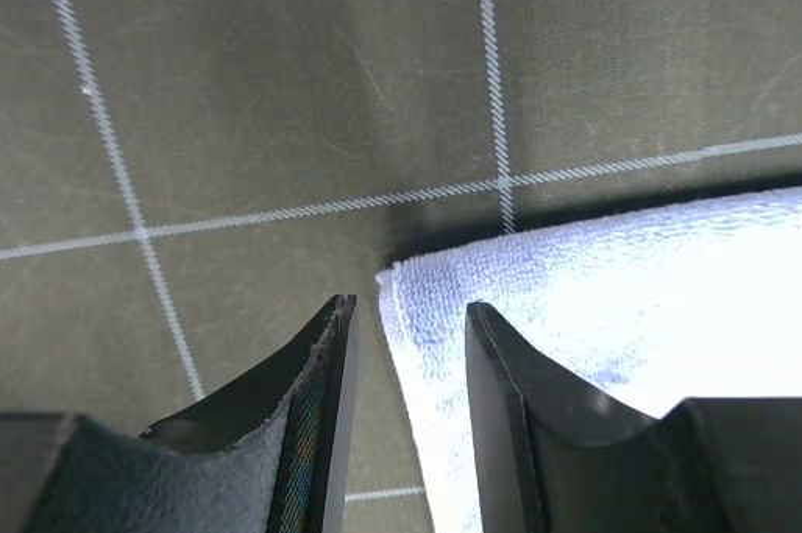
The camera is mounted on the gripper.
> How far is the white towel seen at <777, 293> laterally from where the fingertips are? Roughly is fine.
About 0.11 m right.
